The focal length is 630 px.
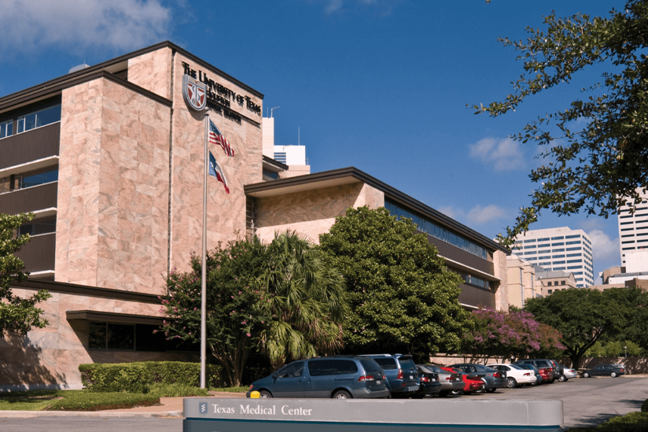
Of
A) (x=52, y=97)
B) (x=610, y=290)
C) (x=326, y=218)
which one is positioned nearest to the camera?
(x=52, y=97)

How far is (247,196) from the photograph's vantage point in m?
44.6

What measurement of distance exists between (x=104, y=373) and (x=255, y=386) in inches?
360

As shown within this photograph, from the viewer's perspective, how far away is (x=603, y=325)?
7238cm

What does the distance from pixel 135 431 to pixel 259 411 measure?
39.4 ft

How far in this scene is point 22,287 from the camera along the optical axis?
26828mm

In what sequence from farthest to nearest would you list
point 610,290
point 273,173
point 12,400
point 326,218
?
point 610,290 > point 273,173 > point 326,218 > point 12,400

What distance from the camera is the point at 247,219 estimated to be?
45281 millimetres

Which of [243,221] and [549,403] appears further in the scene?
[243,221]

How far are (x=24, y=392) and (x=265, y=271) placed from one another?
37.6 feet

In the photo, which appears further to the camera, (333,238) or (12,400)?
(333,238)

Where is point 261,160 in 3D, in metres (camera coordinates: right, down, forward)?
(-4.39, -3.93, 44.34)

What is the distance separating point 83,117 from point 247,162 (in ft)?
41.2

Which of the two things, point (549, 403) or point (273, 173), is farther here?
point (273, 173)

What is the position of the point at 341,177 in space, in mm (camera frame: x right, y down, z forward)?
(1142, -2533, 41281)

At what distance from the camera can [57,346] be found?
28.1 meters

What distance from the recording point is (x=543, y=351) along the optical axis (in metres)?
65.8

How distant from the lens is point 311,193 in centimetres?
4453

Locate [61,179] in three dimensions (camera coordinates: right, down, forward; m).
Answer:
(-14.32, -2.00, 34.34)

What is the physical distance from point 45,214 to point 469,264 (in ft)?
137

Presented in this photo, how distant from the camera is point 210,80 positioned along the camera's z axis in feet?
134

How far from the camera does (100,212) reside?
32594 mm

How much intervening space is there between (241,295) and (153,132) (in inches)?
503
